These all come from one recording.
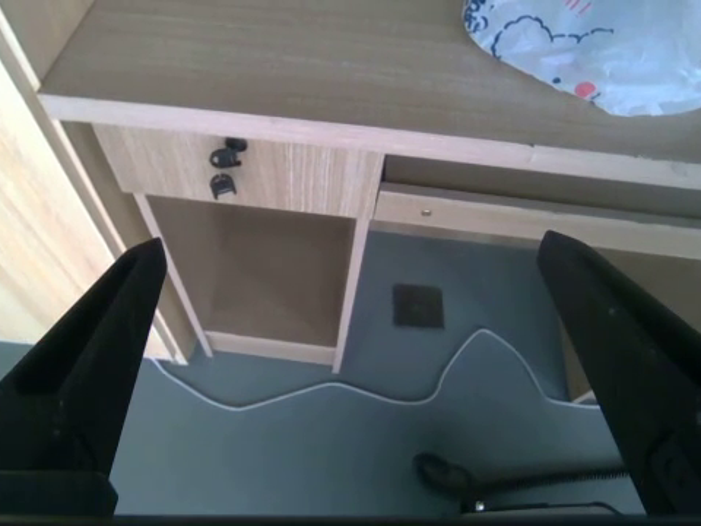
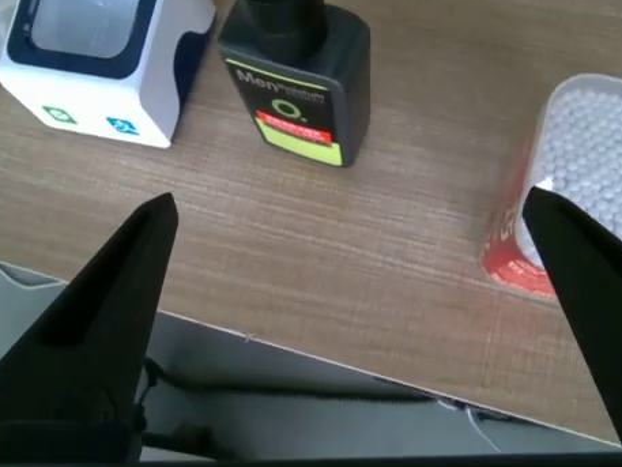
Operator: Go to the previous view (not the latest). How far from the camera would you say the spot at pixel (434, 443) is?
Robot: 102.3 cm
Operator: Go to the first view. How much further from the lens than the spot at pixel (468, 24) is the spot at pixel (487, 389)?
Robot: 59.5 cm
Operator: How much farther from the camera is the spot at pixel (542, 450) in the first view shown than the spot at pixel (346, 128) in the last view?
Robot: 83.1 cm
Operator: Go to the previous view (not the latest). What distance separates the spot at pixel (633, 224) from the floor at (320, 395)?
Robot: 70.5 cm
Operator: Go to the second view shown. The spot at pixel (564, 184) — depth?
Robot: 17.0 cm
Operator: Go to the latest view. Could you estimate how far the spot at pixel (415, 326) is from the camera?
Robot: 25.5 cm
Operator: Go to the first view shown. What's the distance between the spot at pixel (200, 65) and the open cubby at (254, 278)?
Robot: 61.3 cm
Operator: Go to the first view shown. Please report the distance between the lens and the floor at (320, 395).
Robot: 104.8 cm
